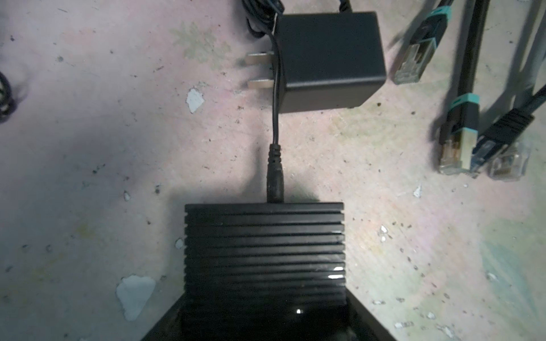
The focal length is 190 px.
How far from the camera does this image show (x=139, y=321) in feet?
0.316

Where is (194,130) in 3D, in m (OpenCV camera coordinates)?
(-0.040, -0.029, 0.106)

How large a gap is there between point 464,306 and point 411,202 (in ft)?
0.204

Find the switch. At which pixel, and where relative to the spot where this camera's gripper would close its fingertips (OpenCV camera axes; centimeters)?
(264,251), offset (0.0, -2.7, -1.8)

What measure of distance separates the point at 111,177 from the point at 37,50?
77 mm

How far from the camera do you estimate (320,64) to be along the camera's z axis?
3.41 inches

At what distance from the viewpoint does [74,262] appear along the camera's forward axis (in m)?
0.096

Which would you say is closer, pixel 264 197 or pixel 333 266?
pixel 333 266

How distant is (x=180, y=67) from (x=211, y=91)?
2.2cm

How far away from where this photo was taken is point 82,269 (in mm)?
96

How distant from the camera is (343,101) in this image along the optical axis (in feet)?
0.336

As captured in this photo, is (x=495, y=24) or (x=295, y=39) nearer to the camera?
(x=295, y=39)

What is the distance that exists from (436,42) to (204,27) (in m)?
0.133

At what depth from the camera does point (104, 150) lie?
102 millimetres

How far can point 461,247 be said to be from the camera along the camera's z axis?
0.112 m

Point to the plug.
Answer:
(275, 180)

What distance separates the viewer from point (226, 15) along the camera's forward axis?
0.113 metres

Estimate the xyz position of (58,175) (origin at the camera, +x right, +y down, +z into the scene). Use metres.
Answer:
(-0.108, -0.006, 0.099)

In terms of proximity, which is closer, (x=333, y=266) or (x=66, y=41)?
(x=333, y=266)
